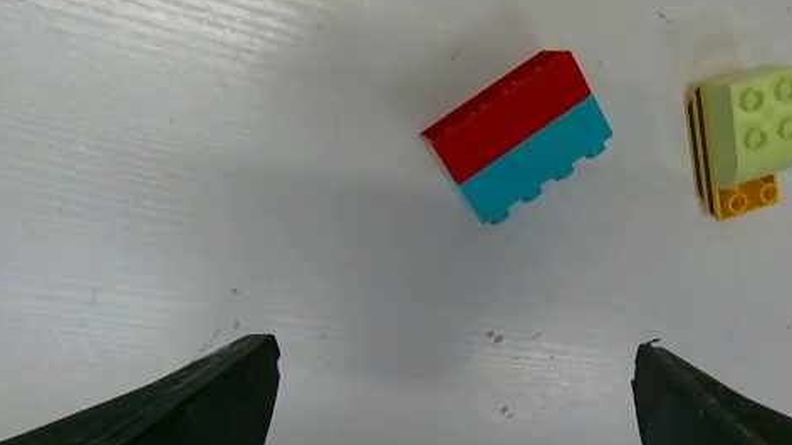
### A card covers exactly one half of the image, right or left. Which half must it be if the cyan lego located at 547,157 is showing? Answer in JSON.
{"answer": "left"}

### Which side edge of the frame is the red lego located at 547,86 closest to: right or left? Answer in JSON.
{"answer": "right"}

